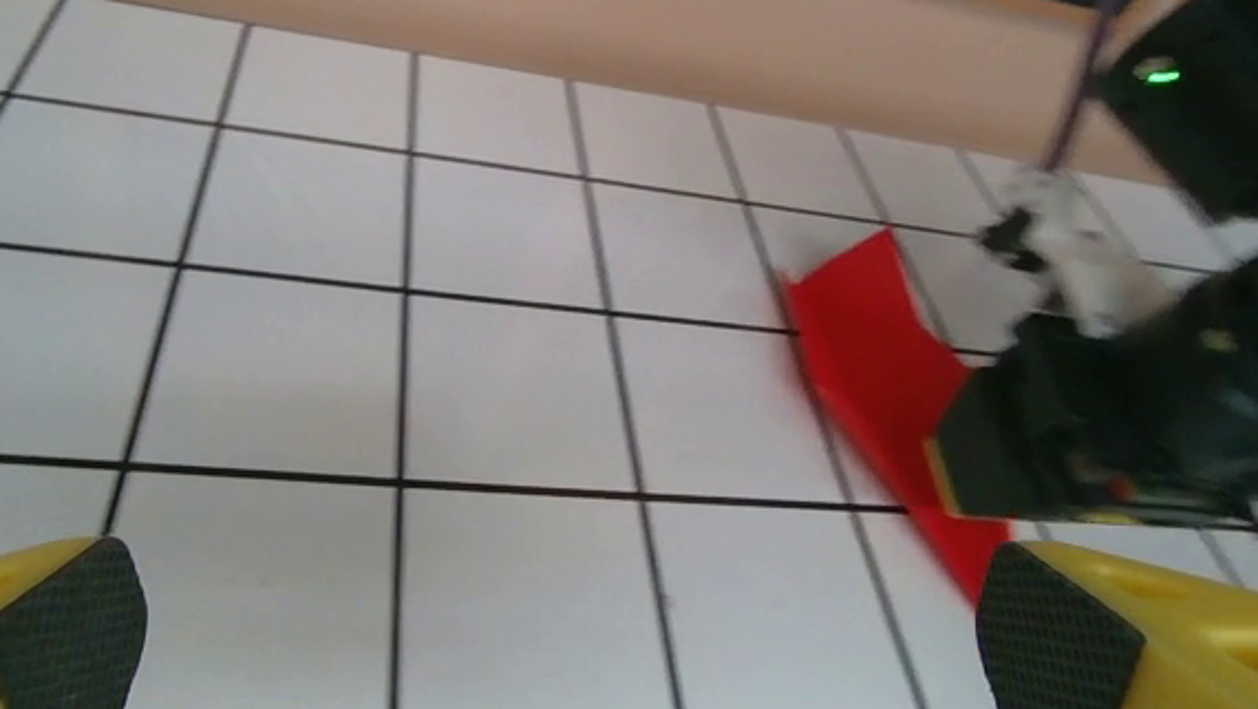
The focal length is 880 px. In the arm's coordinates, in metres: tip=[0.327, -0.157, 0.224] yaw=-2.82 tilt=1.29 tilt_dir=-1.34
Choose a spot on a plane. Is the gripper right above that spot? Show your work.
Plane: at (866, 358)
Spot straight below the gripper: below the picture
Gap right in the picture ≈ 0.221 m
Gap up in the picture ≈ 0.243 m
Picture right, in the arm's axes = (cos(yaw), sin(yaw)) = (cos(-2.82), sin(-2.82)) = (-0.949, -0.316)
Picture up, in the arm's axes = (-sin(yaw), cos(yaw)) = (0.316, -0.949)
Move = gap right × picture right + gap up × picture up = 0.221 × (-0.949, -0.316) + 0.243 × (0.316, -0.949) = (-0.133, -0.300) m
Target = tip + move = (0.327, -0.157) + (-0.133, -0.300) = (0.194, -0.457) m
Length of the move = √((-0.133)² + (-0.300)²) = 0.328 m
Lined up (within 0.02 m)? 0.328 ≥ 0.02, so no
